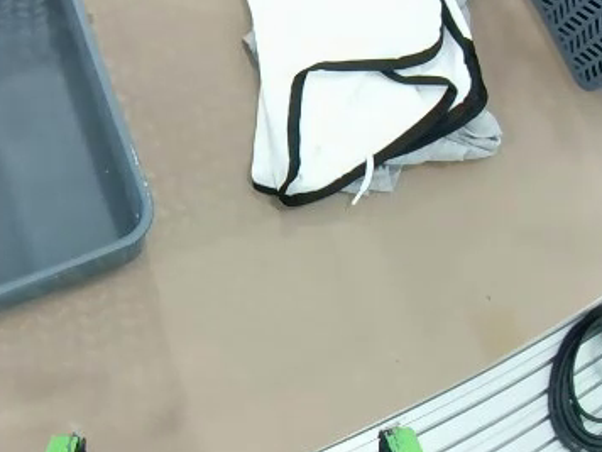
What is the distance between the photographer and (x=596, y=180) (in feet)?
1.848

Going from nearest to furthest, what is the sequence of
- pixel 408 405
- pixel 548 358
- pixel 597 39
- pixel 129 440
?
1. pixel 129 440
2. pixel 408 405
3. pixel 597 39
4. pixel 548 358

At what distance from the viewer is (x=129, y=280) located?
1.498 ft

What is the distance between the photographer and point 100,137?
0.460 meters

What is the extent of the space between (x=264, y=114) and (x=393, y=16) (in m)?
0.135

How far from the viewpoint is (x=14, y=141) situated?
45.2 centimetres

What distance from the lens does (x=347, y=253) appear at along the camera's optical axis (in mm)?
496

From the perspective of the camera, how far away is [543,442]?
2.150 feet

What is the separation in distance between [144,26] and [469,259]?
0.345 meters

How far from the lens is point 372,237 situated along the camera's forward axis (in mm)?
503

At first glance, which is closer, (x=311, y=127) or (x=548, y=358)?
(x=311, y=127)

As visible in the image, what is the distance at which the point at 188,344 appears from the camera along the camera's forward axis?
457 mm

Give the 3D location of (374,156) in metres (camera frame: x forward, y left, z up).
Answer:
(0.477, -0.058, 0.054)

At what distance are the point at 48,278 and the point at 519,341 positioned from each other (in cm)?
39.5

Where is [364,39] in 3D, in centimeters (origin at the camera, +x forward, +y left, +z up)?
(48.0, -5.4, 15.0)

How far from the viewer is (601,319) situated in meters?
0.682

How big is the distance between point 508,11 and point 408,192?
0.775 ft

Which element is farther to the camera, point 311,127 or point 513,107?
point 513,107

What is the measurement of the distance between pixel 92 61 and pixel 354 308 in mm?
275

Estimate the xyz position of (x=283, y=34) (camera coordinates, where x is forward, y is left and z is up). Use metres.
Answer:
(0.486, 0.012, 0.157)

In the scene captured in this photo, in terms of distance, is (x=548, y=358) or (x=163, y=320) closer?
(x=163, y=320)

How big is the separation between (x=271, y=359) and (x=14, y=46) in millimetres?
340

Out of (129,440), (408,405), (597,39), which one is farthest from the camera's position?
(597,39)
